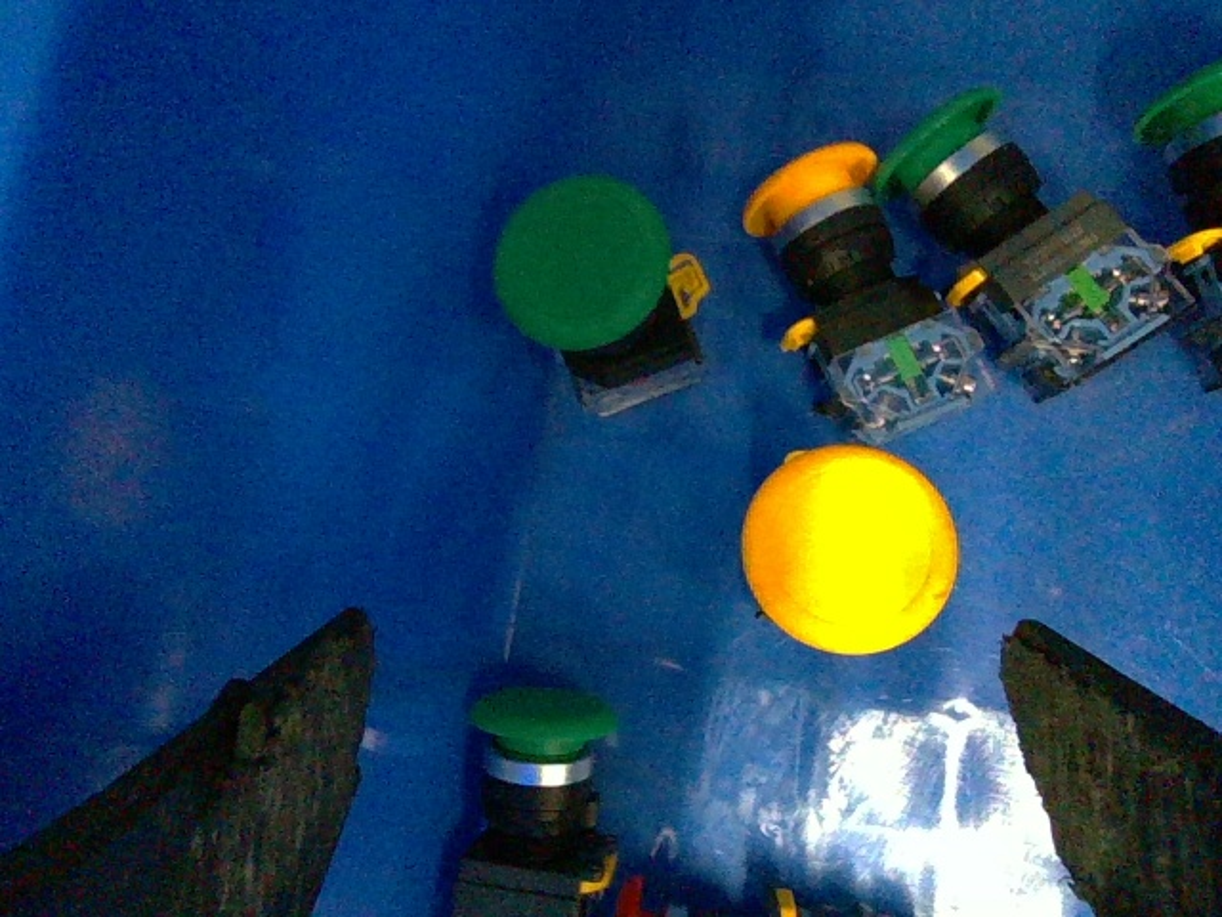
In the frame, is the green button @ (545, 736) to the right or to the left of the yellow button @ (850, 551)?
Left.

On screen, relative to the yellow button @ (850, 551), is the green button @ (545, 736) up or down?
Down.

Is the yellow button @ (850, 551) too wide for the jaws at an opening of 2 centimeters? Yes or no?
Yes.

